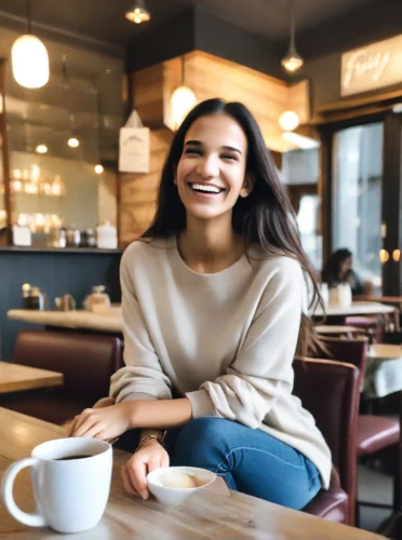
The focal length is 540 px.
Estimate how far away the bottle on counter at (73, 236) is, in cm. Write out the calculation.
Edge pixels: (73, 227), (73, 247)
Physical size ~ 17.4 cm
Size in pixels = 247 - 227 = 20 px
Distance from the camera = focal length * physical size / size in pixels = 540 * 17.4 / 20 = 469.8 cm
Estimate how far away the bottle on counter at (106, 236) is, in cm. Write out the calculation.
Edge pixels: (106, 221), (106, 249)
Physical size ~ 25.7 cm
Size in pixels = 249 - 221 = 28 px
Distance from the camera = focal length * physical size / size in pixels = 540 * 25.7 / 28 = 495.6 cm
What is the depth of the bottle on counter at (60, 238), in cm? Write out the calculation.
Edge pixels: (60, 227), (60, 248)
Physical size ~ 18.0 cm
Size in pixels = 248 - 227 = 21 px
Distance from the camera = focal length * physical size / size in pixels = 540 * 18.0 / 21 = 462.9 cm
